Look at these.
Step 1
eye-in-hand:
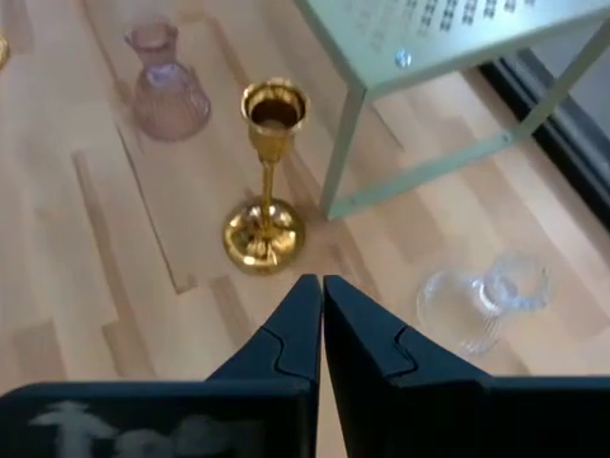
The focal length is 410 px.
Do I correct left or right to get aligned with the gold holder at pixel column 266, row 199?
Left, I think.

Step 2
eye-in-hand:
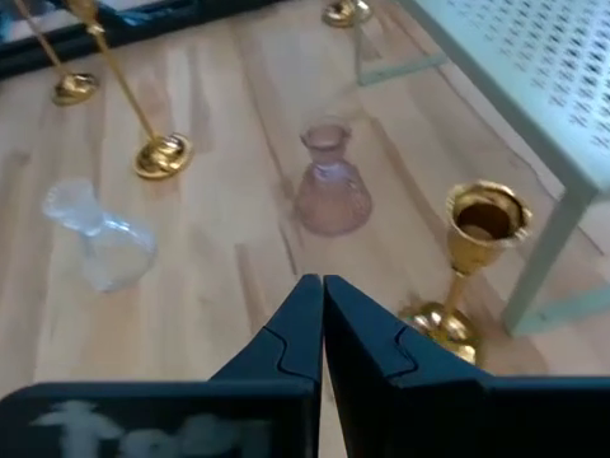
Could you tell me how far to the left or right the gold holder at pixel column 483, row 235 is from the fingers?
Probably 2.8 inches right.

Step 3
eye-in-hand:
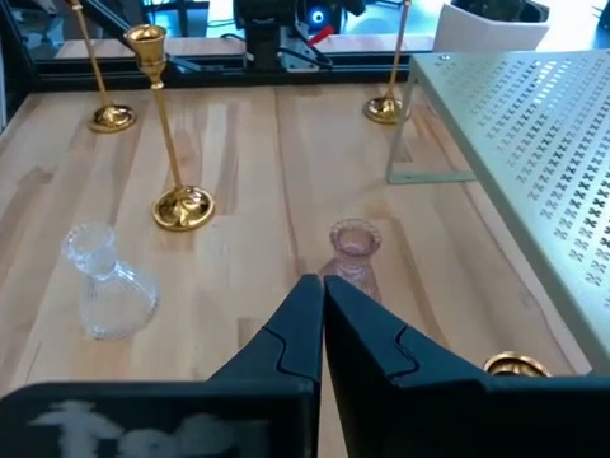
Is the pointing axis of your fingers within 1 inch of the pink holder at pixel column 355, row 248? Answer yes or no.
no

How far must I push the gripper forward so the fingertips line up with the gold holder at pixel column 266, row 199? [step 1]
About 6.5 inches, forward only.

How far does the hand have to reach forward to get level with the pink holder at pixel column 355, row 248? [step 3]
7.4 inches along the approach axis.

